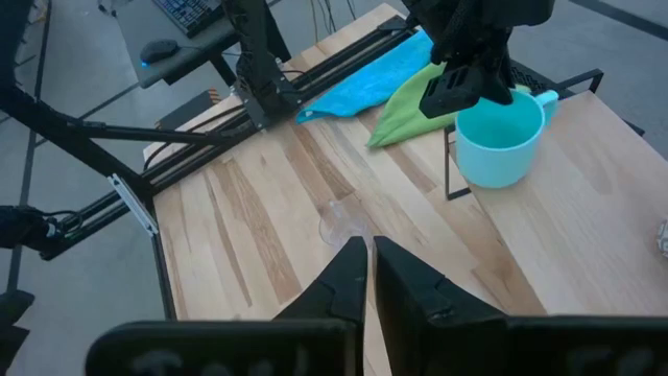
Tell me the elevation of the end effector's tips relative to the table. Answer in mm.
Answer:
441
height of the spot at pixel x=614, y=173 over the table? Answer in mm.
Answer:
149
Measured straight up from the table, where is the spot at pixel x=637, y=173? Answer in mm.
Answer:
150
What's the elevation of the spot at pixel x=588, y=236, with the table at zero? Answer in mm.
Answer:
150
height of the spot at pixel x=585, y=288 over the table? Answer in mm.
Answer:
150
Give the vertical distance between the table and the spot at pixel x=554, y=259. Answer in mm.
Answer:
150
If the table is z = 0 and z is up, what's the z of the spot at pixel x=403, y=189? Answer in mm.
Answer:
0
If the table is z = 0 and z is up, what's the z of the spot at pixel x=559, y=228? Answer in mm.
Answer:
150
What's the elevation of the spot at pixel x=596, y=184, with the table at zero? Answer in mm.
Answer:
150
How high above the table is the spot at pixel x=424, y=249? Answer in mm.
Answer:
0
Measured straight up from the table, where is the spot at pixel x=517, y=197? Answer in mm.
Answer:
150
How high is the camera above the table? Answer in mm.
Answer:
543
